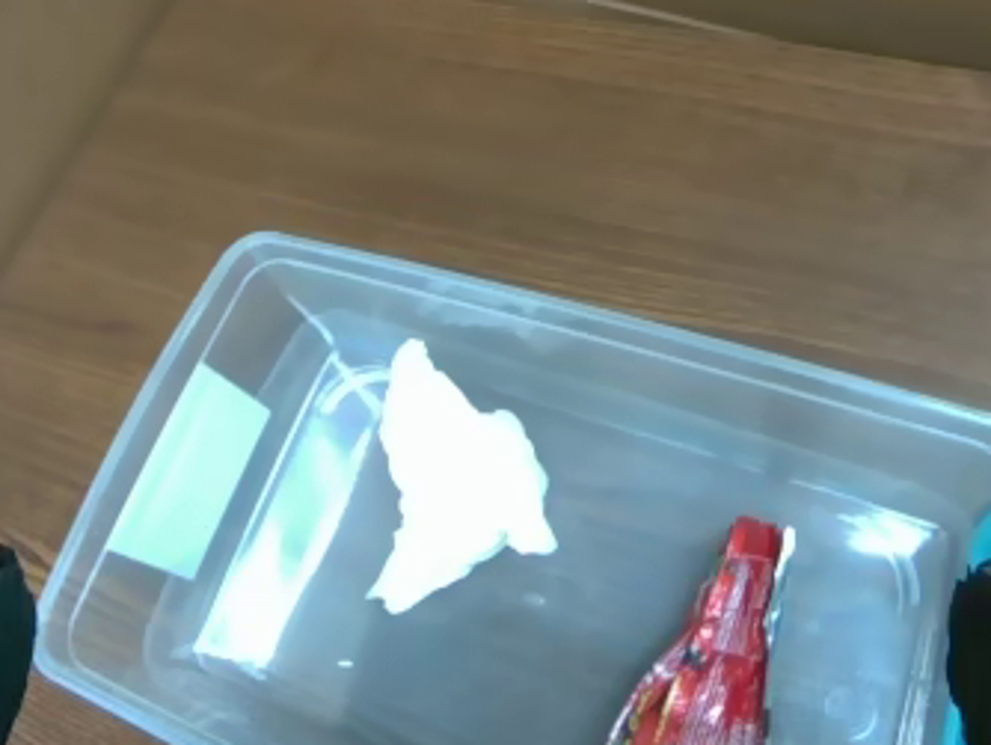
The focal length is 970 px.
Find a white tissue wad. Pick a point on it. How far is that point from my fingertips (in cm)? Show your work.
Where the fingertips would meet: at (485, 600), depth ~ 9.5 cm
White tissue wad: at (464, 464), depth ~ 39.3 cm
Ahead = object depth - fingertip depth = 39.3 - 9.5 = 29.8 cm
Right of the fingertips ~ -1.2 cm
Down from the fingertips ~ 5.0 cm
Straight-line distance = sqrt(ahead**2 + right**2 + down**2) = sqrt(29.8**2 + (-1.2)**2 + 5.0**2) = 30.2 cm
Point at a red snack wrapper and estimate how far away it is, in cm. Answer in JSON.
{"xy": [686, 743], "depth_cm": 34.4}
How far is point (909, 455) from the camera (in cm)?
34.1
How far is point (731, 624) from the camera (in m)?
0.354
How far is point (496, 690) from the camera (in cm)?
39.6
